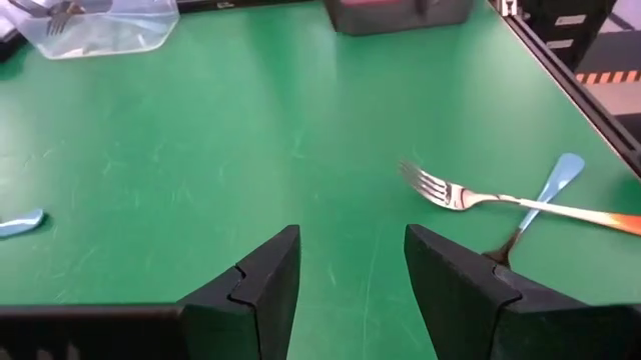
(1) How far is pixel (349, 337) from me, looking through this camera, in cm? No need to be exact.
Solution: Approximately 19 centimetres.
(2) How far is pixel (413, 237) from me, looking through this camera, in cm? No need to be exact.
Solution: Approximately 10 centimetres.
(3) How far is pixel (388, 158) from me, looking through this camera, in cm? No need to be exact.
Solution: Approximately 29 centimetres.
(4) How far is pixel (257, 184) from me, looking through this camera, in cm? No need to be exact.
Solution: Approximately 28 centimetres.
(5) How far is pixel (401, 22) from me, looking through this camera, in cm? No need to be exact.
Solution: Approximately 43 centimetres.
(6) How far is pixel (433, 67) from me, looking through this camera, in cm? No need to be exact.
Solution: Approximately 38 centimetres.
